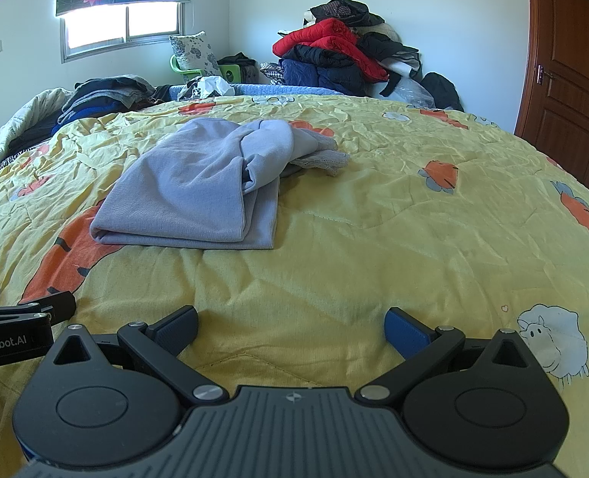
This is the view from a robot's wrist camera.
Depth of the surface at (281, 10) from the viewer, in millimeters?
~1852 mm
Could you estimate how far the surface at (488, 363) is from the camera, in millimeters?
~59 mm
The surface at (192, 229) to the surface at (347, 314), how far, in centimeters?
~11.4 cm
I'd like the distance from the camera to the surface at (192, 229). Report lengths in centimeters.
~18.3 cm
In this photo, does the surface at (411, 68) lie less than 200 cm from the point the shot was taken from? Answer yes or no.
Yes
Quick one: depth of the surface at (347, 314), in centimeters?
~14.4 cm
